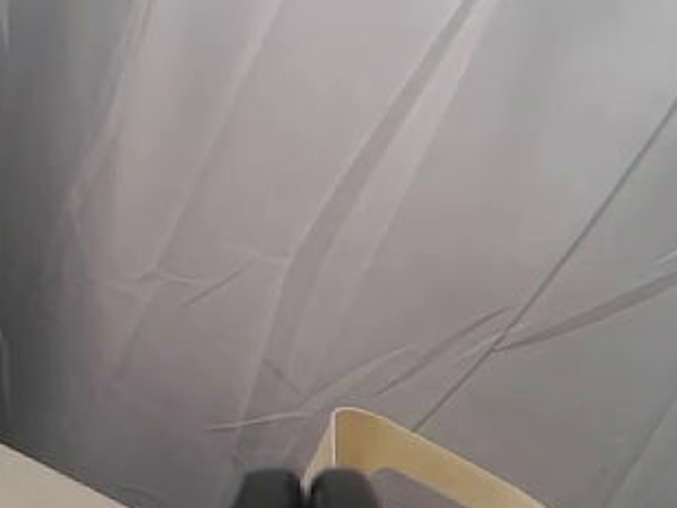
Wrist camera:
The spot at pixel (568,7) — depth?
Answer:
The spot at pixel (568,7) sits about 78.6 cm away.
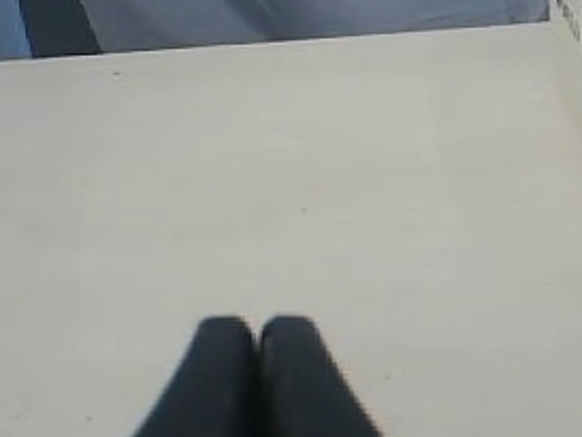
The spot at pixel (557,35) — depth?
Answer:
The spot at pixel (557,35) sits about 58.0 cm away.
